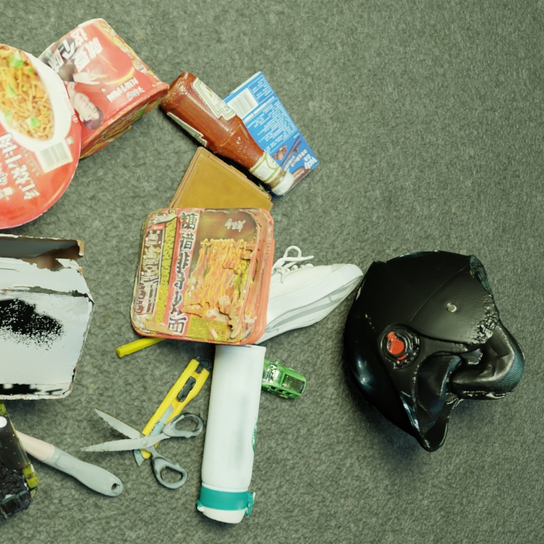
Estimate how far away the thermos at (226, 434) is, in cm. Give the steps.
Edges: (243, 346), (222, 522)
Physical span across the line of sight ~ 22.9 cm
Apparent span = sqrt((243 - 222)**2 + (522 - 346)**2) = 177 px
Focal length ~ 690 px
Depth = focal length * physical span / apparent span = 690 * 22.9 / 177 = 89.3 cm
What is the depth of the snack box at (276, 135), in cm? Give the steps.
Edges: (242, 83), (310, 172)
Physical span across the line of sight ~ 15.7 cm
Apparent span = sqrt((310 - 242)**2 + (172 - 83)**2) = 112 px
Depth = focal length * physical span / apparent span = 690 * 15.7 / 112 = 96.7 cm
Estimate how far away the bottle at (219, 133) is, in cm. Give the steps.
Edges: (170, 86), (291, 189)
Physical span across the line of sight ~ 21.0 cm
Apparent span = sqrt((291 - 170)**2 + (189 - 86)**2) = 159 px
Depth = focal length * physical span / apparent span = 690 * 21.0 / 159 = 91.1 cm
